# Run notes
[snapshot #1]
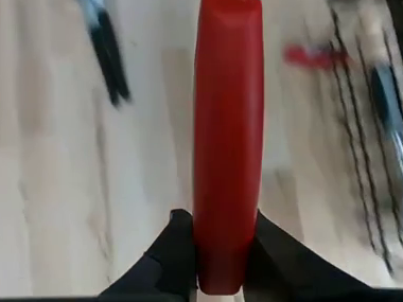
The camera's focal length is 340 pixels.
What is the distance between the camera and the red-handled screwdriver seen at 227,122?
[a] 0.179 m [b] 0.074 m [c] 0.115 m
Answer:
b
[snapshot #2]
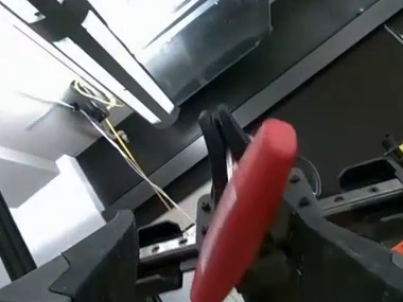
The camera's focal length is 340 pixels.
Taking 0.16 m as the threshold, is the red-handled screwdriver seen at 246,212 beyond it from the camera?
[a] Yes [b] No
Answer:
b
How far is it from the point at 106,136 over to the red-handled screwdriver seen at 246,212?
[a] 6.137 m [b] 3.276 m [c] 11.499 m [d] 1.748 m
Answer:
b
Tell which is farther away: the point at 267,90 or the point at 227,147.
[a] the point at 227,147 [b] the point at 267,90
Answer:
b
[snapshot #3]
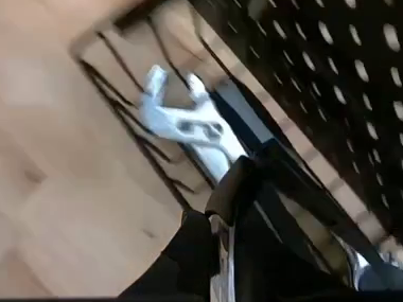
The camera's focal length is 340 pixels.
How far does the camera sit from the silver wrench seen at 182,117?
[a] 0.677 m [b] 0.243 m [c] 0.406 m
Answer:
b
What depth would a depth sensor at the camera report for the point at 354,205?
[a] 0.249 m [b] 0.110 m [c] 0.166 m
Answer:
a
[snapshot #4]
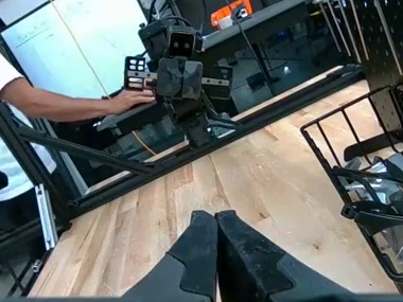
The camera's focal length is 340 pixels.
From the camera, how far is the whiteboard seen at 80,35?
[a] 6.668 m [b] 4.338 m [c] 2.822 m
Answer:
c
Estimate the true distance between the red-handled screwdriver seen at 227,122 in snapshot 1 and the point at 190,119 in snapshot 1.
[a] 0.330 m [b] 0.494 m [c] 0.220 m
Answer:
a
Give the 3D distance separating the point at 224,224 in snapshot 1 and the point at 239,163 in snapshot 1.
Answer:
0.015 m
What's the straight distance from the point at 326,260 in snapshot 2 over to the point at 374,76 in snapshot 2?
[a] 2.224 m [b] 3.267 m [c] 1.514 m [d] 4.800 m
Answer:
b
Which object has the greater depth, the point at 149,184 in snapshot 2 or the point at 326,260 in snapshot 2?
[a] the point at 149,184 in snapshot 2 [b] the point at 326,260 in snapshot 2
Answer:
a
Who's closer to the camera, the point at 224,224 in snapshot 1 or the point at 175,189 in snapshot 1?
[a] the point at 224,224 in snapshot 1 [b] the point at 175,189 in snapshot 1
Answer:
a
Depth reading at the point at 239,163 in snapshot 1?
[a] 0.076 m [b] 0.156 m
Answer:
a
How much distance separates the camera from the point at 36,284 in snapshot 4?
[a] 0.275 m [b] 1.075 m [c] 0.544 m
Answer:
c
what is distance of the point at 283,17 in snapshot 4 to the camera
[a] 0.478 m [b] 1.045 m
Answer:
b
